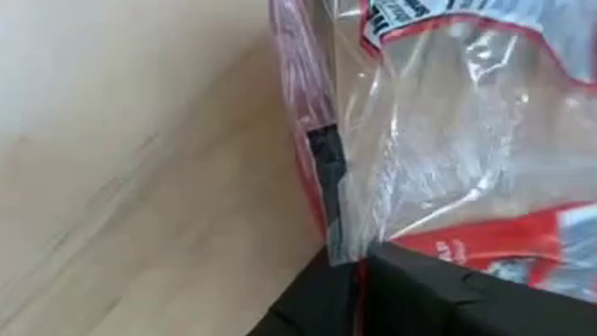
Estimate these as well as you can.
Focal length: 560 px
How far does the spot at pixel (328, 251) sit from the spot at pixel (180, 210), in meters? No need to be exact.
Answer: Close to 0.05 meters.
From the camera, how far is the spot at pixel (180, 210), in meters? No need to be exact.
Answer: Estimated at 0.13 meters.
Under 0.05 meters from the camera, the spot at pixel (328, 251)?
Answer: No.
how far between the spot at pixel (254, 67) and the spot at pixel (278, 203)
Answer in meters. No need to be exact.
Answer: approx 0.04 meters
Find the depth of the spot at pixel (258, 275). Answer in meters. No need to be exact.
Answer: Its depth is about 0.14 meters.
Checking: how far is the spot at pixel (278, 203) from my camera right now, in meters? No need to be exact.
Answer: The depth is 0.15 meters.
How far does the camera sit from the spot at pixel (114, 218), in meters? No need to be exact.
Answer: Its depth is about 0.13 meters.
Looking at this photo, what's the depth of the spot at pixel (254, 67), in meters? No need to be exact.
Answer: It's roughly 0.14 meters from the lens.
